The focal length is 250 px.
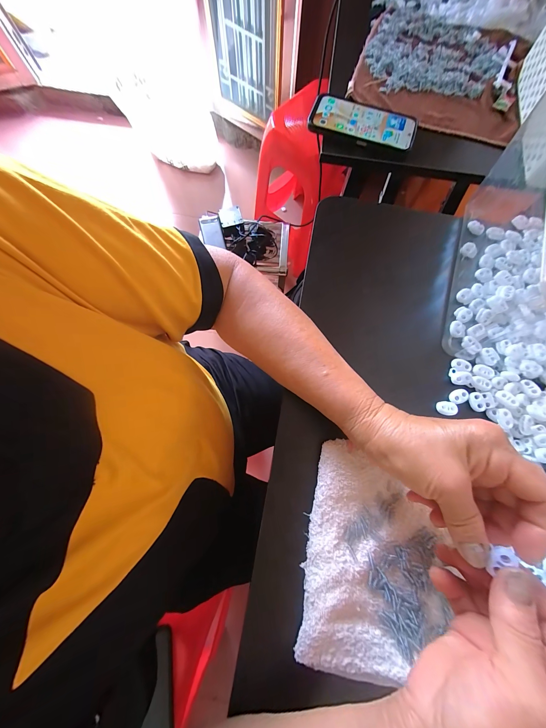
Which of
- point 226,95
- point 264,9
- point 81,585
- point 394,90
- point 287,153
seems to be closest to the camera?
point 81,585

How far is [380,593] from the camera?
226mm

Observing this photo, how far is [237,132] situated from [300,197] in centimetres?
55.5

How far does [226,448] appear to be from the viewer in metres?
0.35

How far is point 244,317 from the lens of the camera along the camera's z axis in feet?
0.85

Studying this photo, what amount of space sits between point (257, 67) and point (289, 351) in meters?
1.63

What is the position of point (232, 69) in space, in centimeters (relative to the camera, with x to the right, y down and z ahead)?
(-20.6, -148.6, 124.4)

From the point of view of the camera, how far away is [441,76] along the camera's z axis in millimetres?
433

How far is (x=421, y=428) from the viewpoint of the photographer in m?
0.19

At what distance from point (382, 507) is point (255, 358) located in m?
0.20

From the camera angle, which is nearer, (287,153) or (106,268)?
(106,268)

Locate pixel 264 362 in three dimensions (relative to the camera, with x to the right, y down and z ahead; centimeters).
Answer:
(-0.9, -0.2, 26.1)

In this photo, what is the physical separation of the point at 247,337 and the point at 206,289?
0.08 metres

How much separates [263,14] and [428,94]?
114.4 centimetres

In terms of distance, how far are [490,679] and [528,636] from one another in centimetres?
3.3

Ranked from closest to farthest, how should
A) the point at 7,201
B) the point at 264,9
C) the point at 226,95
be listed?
1. the point at 7,201
2. the point at 264,9
3. the point at 226,95

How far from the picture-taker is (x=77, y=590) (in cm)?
15.4

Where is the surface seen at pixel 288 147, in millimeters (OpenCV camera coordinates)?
(49, -666, 759)

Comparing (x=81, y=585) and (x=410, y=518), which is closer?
(x=81, y=585)

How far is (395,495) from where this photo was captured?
0.25 m

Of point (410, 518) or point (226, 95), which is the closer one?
point (410, 518)

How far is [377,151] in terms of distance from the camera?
1.275 ft

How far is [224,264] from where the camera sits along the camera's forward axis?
0.26 meters
